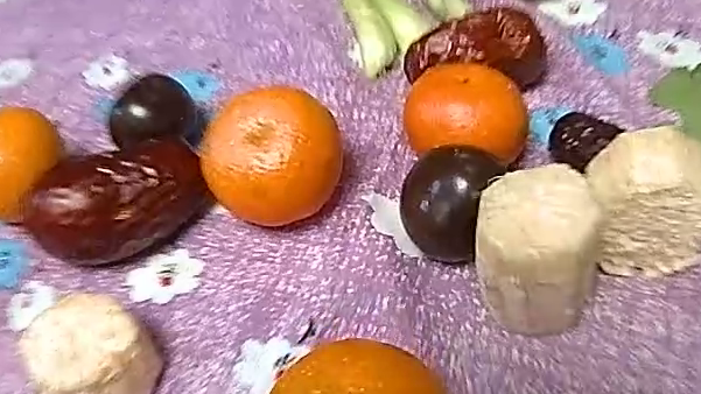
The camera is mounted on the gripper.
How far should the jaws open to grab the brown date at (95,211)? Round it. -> Around 3 centimetres.
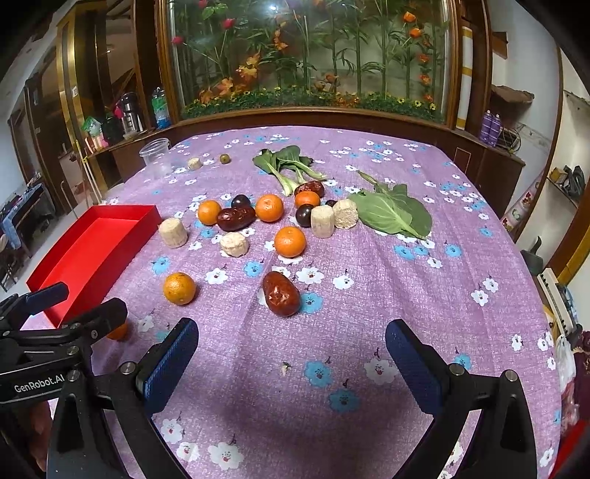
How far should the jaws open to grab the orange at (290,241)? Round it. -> Around 3 centimetres.
